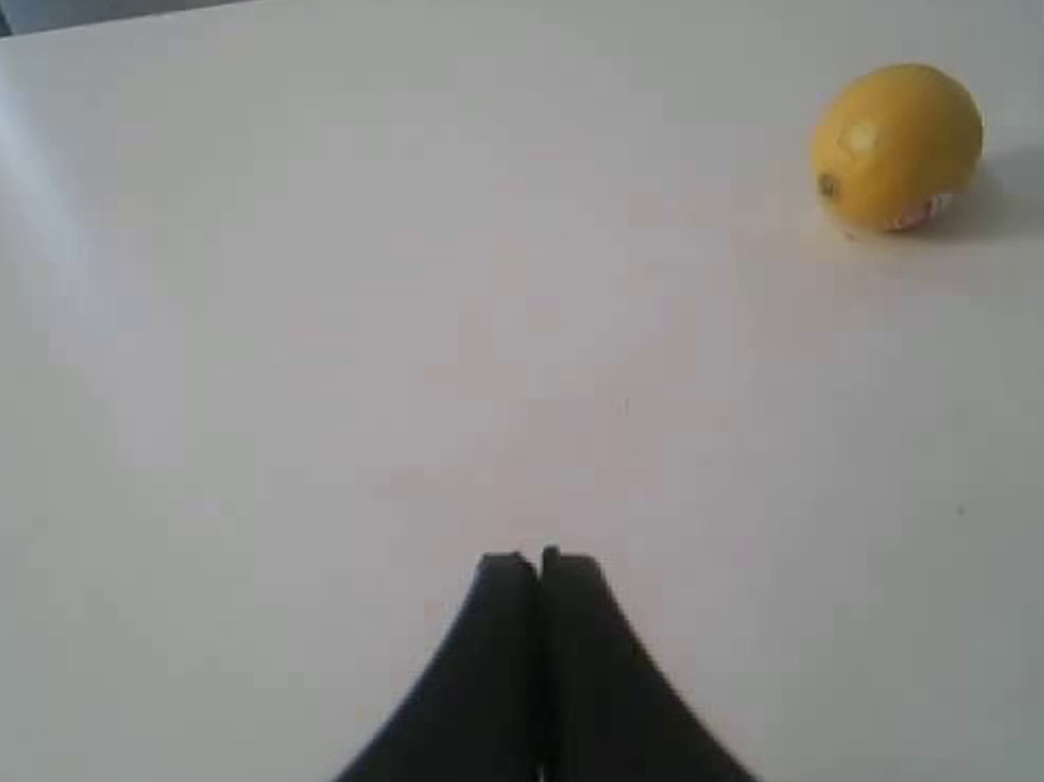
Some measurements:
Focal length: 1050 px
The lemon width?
About 0.062 m.
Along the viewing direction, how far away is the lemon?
About 0.367 m.
